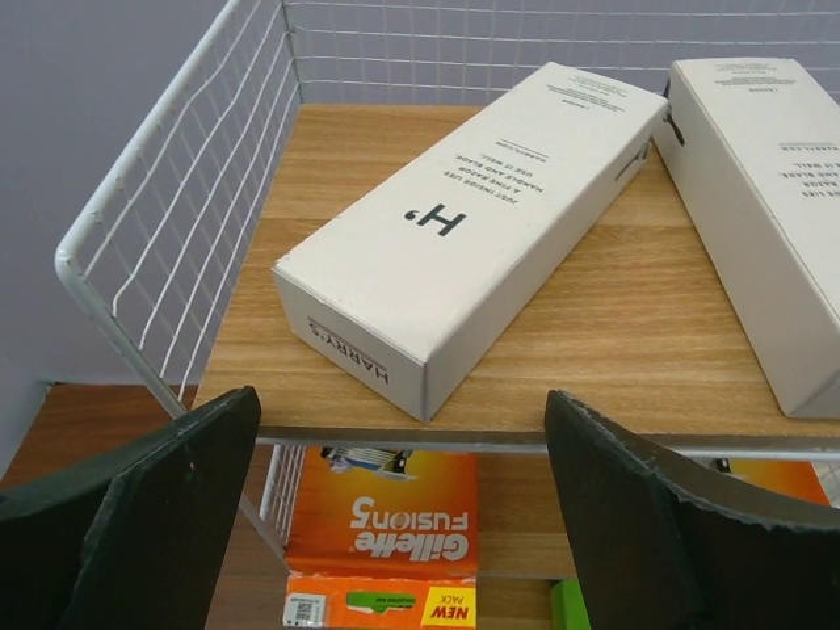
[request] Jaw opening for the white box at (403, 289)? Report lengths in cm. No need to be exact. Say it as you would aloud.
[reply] six centimetres
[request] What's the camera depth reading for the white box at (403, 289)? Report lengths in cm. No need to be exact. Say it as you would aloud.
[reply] fourteen centimetres
